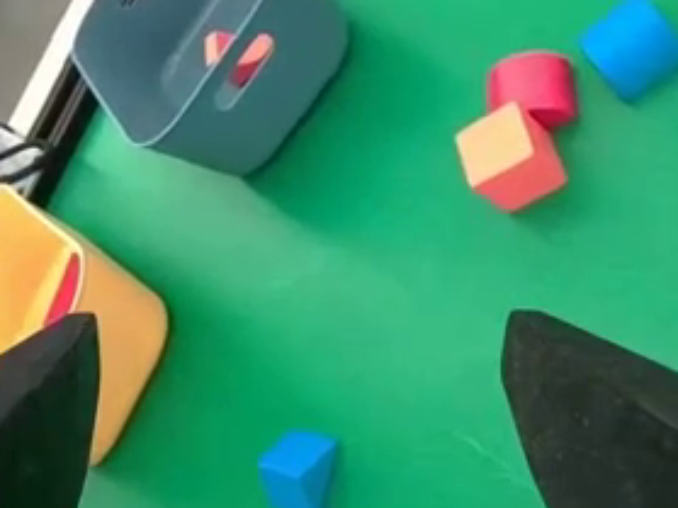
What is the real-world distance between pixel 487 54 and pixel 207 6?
0.826 ft

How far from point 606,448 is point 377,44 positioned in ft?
1.28

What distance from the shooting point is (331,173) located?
44.1cm

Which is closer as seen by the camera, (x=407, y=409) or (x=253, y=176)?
(x=407, y=409)

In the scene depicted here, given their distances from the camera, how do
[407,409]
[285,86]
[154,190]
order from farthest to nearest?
[154,190], [285,86], [407,409]

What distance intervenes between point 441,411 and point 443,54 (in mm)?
187

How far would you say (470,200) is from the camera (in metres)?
0.37

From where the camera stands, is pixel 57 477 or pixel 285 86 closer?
pixel 57 477

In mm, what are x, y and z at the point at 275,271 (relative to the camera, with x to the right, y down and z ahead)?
(-37, 9, 442)

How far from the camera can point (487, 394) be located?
1.099 ft

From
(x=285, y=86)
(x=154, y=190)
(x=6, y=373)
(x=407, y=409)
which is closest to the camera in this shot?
(x=6, y=373)

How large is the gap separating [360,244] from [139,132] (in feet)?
0.52

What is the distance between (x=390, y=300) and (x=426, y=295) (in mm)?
20

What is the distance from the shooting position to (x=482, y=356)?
1.124 feet

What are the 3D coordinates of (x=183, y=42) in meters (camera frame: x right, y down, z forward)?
(-0.118, -0.160, 0.573)

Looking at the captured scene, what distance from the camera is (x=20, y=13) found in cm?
314.0

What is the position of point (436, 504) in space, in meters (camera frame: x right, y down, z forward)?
(0.037, 0.100, 0.332)

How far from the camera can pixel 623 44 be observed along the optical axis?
0.33 meters

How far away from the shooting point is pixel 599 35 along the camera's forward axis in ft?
1.10

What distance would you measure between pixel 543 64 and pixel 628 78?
36 mm

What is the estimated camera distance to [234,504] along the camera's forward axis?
40.0 cm

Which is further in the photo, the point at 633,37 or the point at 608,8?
the point at 608,8

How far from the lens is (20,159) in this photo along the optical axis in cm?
66.0
